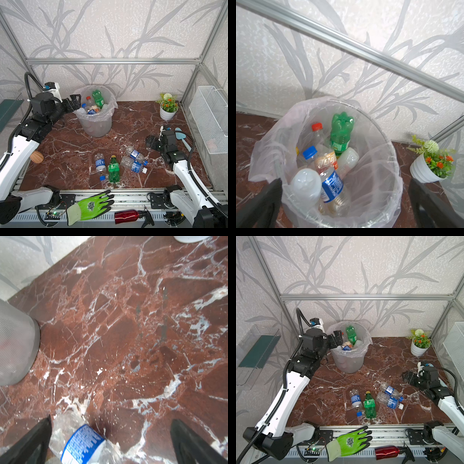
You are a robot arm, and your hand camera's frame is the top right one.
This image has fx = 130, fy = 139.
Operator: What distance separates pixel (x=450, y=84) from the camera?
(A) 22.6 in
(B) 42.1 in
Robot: A
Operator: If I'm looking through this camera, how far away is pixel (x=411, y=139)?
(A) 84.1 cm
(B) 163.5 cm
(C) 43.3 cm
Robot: A
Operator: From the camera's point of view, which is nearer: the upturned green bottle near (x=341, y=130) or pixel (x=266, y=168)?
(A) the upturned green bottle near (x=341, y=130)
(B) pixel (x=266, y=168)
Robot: B
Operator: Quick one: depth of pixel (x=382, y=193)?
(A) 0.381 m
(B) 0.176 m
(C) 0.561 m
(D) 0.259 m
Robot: D
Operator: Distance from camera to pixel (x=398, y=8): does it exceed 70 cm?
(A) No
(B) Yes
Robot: A
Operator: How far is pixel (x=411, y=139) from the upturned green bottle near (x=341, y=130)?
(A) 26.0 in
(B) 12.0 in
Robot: A
